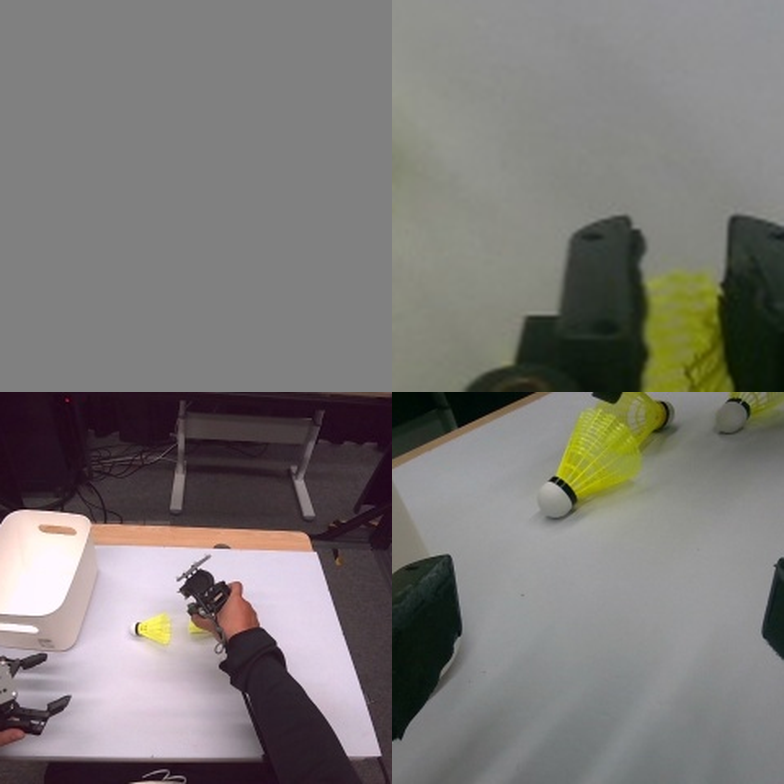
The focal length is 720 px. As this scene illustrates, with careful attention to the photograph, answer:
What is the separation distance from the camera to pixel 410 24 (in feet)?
0.539

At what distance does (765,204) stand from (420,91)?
82 mm

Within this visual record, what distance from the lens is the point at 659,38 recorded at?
0.570 ft

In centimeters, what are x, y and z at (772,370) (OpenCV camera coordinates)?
(2.0, 1.9, 7.7)

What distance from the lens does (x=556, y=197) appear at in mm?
160

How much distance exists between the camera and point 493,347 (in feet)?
0.491

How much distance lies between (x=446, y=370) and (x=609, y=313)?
0.254 feet

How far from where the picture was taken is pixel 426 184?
156 millimetres

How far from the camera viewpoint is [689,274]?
0.158 meters

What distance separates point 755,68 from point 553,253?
0.224 ft

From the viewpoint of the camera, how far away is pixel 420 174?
15.6cm

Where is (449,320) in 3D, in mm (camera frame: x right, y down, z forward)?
(-28, 26, 149)

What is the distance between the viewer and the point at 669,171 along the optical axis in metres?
0.166

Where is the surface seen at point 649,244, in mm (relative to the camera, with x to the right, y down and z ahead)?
(14, 11, 160)

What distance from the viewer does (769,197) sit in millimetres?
168

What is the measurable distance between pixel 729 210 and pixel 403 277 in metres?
0.074

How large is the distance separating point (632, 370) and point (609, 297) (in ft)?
0.033
